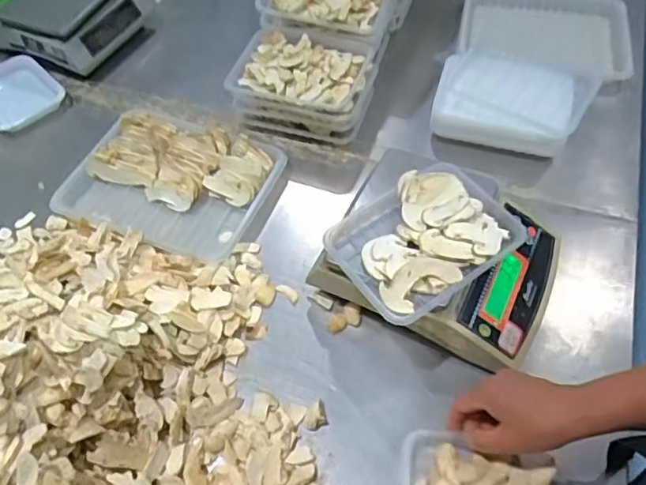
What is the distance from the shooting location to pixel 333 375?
2.051 feet

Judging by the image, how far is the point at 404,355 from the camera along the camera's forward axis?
2.078 feet

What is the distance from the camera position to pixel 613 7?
3.025ft

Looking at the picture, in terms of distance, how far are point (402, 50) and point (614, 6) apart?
350 mm

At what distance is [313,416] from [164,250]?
0.274 m

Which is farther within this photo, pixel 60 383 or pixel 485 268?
pixel 485 268

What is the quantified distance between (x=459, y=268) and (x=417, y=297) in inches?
2.02

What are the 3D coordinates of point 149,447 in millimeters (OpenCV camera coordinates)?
(-167, 198, 545)

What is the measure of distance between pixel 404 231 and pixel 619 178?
371 millimetres

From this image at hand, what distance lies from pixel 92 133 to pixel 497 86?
585 mm

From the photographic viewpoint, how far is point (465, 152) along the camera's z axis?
800 mm

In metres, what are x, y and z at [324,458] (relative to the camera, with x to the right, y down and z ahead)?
(0.002, 0.219, 0.574)

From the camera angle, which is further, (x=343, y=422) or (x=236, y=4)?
(x=236, y=4)

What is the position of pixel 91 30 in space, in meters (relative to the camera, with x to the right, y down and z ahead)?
(-0.367, -0.336, 0.895)

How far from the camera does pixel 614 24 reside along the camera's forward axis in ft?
3.064

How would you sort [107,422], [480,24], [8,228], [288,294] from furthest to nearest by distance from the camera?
1. [480,24]
2. [8,228]
3. [288,294]
4. [107,422]

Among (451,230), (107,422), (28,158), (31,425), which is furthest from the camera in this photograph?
(28,158)

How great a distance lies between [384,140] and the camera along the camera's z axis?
81.5cm

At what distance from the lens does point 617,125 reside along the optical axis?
807 millimetres

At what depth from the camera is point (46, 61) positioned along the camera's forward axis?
2.940 ft

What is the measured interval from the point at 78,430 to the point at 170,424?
0.092 meters

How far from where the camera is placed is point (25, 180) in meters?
0.806

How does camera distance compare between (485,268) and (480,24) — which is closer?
(485,268)
